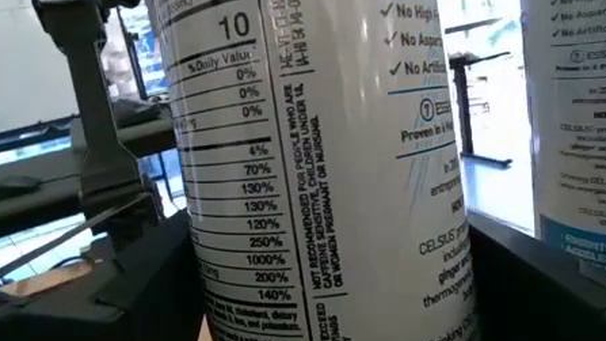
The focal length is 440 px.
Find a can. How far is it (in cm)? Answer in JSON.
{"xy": [317, 133], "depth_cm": 7.0}
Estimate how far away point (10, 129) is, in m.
2.656
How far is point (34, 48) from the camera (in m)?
2.666
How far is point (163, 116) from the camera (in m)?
1.031
